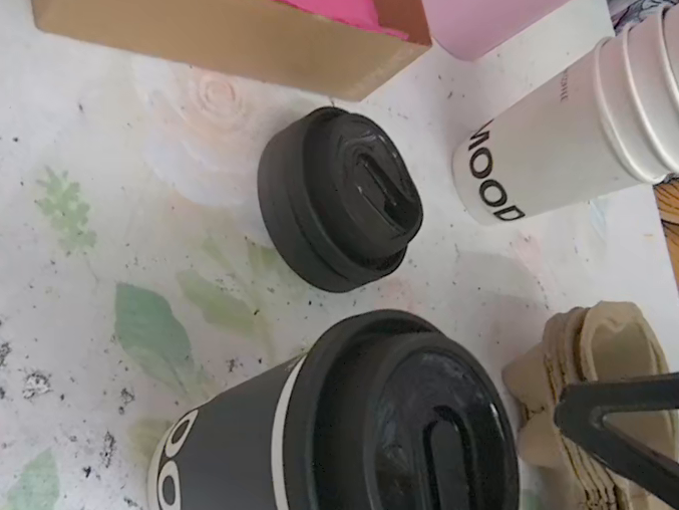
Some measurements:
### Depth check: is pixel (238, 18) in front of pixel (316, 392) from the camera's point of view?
no

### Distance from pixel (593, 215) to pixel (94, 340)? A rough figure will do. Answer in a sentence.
They're about 50 centimeters apart.

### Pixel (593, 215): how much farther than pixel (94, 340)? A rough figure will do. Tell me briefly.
38 centimeters, approximately.

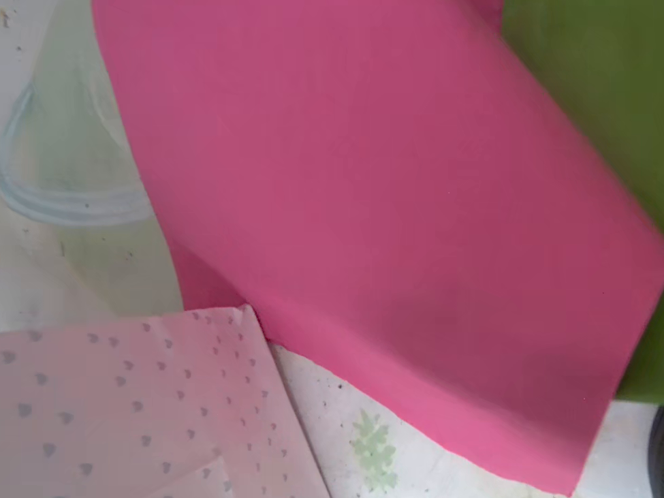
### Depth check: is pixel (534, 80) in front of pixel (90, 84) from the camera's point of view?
yes

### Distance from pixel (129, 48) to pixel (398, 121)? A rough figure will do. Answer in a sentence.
They're about 10 centimeters apart.

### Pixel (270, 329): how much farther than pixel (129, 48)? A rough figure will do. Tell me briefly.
4 centimeters, approximately.

